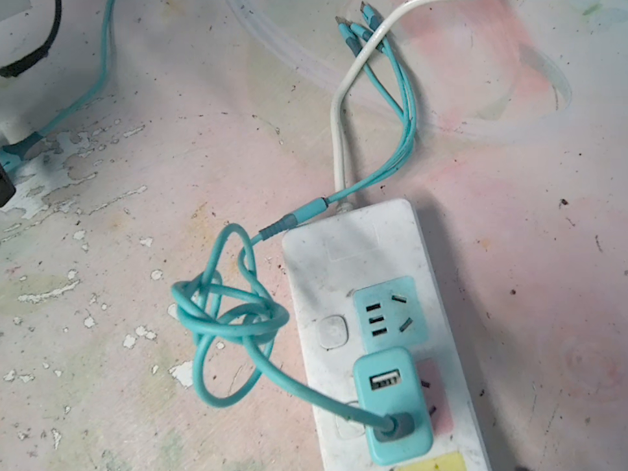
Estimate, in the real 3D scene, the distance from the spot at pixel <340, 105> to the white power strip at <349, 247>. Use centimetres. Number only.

11.1

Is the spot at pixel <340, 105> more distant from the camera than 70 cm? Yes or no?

No.

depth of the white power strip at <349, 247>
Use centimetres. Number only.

24.6

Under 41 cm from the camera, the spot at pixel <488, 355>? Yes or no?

Yes.

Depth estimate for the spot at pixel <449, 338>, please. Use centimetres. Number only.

22.0

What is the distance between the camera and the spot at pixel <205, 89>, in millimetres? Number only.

338

